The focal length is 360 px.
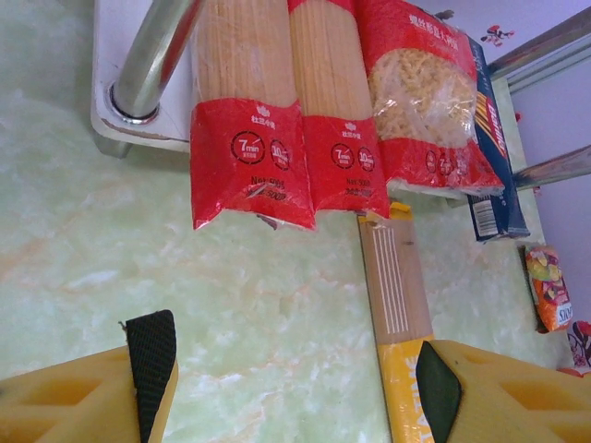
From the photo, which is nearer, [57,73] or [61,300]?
[61,300]

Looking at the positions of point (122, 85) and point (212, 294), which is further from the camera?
point (212, 294)

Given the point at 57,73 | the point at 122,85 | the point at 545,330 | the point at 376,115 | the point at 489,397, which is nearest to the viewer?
the point at 489,397

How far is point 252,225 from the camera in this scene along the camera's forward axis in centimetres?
32.2

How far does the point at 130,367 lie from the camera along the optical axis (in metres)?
0.072

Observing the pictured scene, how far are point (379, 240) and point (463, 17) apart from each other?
48.8cm

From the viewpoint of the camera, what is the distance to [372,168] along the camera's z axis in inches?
11.59

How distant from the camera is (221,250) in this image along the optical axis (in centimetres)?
29.9

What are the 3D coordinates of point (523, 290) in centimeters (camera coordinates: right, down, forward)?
(39.0, 11.8, 61.6)

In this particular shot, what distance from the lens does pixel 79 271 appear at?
0.771ft

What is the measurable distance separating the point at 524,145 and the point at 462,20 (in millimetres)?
332

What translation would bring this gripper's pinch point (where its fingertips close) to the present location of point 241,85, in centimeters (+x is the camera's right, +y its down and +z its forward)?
(-3.5, -11.4, 13.0)

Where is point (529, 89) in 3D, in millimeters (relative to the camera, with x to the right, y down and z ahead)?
(522, -295, 801)

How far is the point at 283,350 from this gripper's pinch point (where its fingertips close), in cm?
23.2

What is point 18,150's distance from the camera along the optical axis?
230mm

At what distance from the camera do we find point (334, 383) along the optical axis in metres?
0.336

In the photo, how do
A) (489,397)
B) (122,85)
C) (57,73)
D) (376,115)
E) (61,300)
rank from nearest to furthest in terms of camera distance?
(489,397) < (122,85) < (61,300) < (57,73) < (376,115)

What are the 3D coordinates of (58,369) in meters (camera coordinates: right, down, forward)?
(-0.047, 0.029, 0.071)

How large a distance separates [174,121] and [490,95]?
413mm

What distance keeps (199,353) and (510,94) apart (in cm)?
88.6

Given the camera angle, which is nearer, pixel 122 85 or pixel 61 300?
pixel 122 85

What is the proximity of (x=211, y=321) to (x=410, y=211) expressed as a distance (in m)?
0.275

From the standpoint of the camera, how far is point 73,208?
241 millimetres

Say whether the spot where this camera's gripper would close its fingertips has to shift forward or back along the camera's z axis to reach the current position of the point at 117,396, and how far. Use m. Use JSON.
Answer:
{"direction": "back", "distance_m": 0.029}

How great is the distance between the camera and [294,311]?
32.8 centimetres

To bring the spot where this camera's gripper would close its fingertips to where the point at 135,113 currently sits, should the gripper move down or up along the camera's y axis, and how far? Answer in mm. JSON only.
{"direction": "up", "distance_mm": 92}

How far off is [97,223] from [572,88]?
903 millimetres
